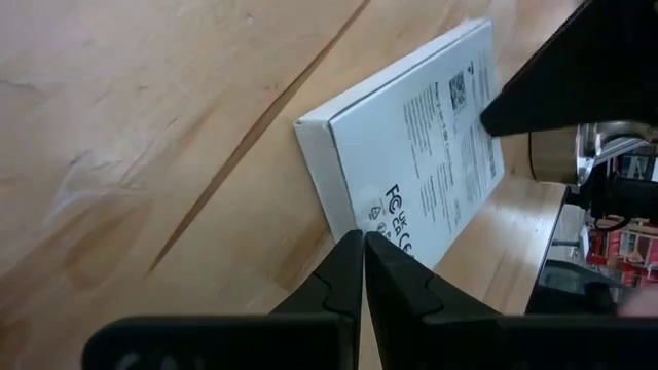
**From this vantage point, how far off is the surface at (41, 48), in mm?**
I'd estimate 65 mm.

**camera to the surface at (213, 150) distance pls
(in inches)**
That's 3.6 in.

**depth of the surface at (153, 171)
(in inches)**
The depth is 3.2 in.

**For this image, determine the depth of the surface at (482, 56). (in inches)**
Looks like 5.9 in.

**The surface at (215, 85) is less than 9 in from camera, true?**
Yep.

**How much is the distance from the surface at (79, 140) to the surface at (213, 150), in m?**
Around 0.030 m.

